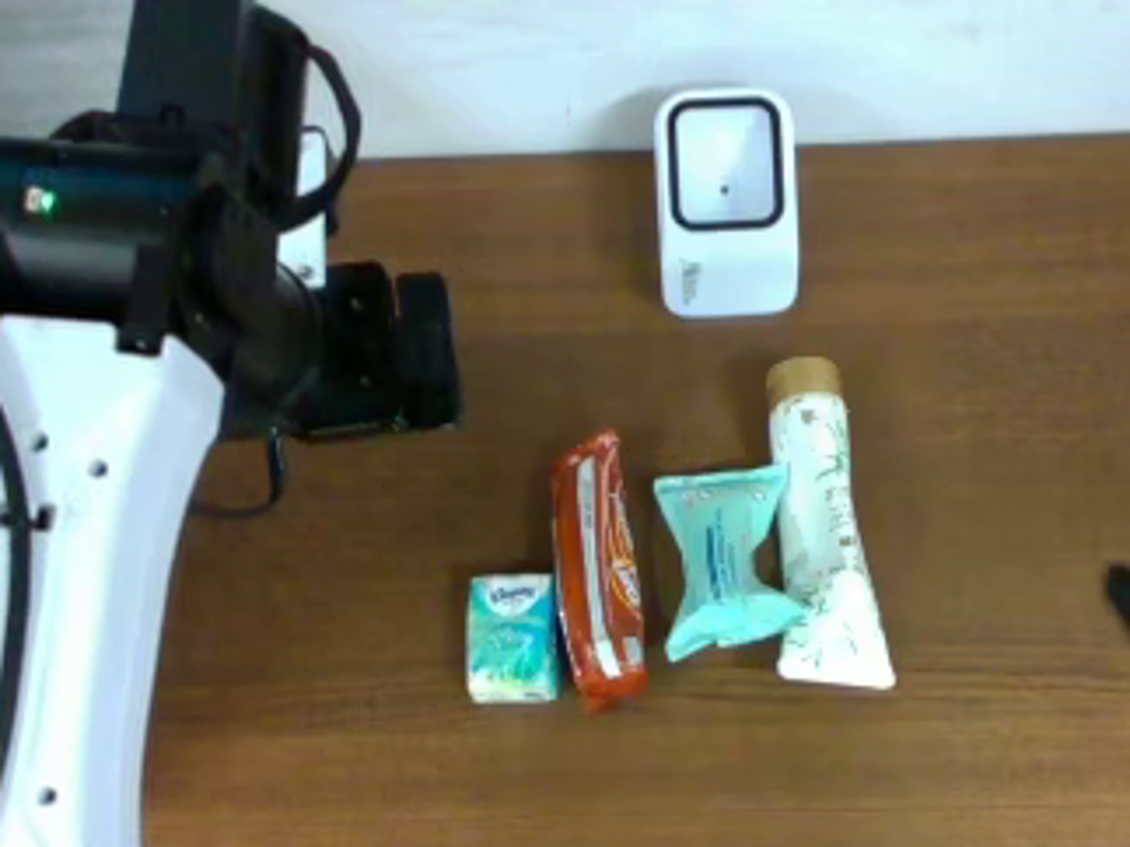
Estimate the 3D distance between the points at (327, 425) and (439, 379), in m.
0.051
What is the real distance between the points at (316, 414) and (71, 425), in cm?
19.6
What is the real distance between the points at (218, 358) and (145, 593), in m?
0.078
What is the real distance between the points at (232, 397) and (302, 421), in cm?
4.7
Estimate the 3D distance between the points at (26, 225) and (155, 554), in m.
0.100
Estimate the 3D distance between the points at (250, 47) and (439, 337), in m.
0.150
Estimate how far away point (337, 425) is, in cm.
64.3
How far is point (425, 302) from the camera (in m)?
0.671
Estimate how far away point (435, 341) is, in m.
0.664
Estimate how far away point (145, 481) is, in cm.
46.2
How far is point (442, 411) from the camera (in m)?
0.662
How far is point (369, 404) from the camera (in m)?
0.642
